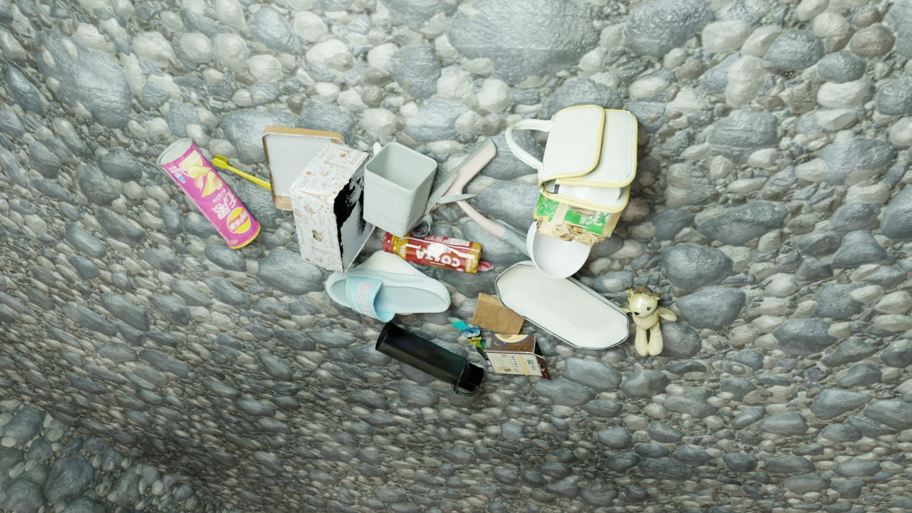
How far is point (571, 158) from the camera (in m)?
0.84
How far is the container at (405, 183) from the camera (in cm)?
104.4
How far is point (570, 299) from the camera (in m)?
1.19
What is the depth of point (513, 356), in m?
1.33
